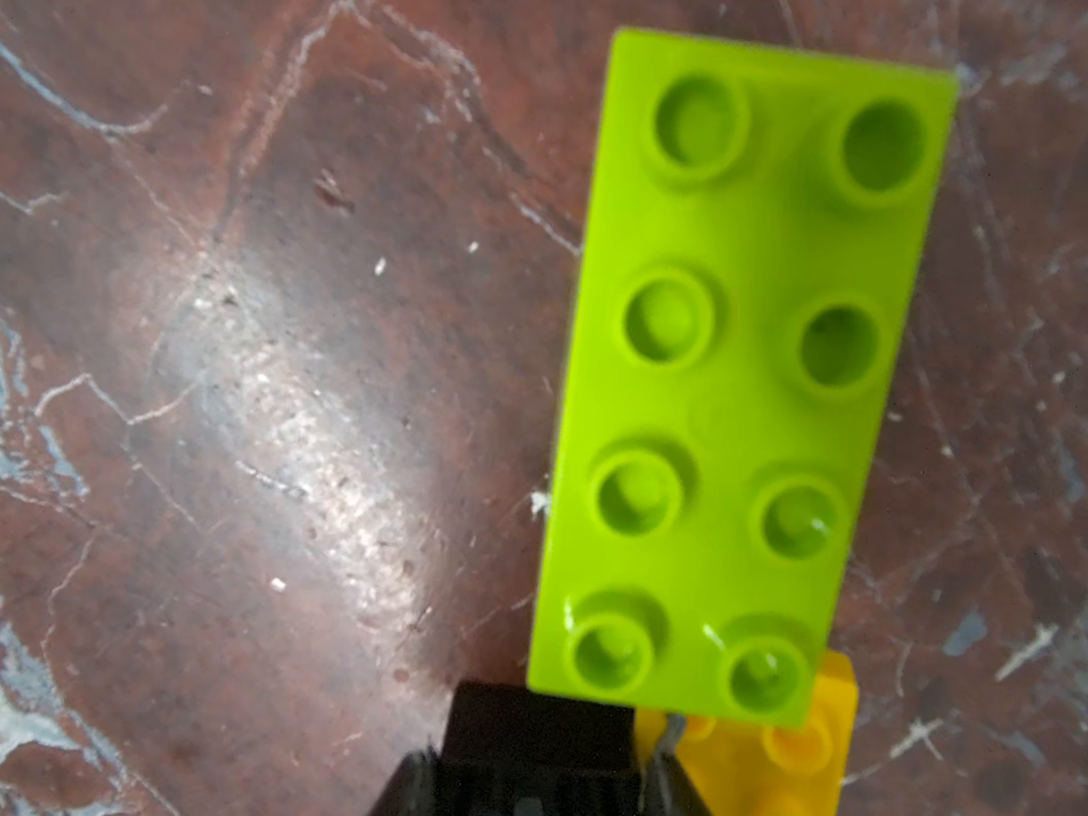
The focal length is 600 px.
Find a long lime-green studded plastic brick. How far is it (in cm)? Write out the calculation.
Location: (764, 154)
Edges: (569, 357), (883, 402)
Span in pixels = sqrt((883 - 569)^2 + (402 - 357)^2) = 317 px
Real span: about 3.1 cm
Depth = focal length * real span / span in pixels = 600 * 3.1 / 317 = 5.9 cm
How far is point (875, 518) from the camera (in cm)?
10.2
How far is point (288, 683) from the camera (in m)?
0.113
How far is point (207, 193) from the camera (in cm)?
9.6
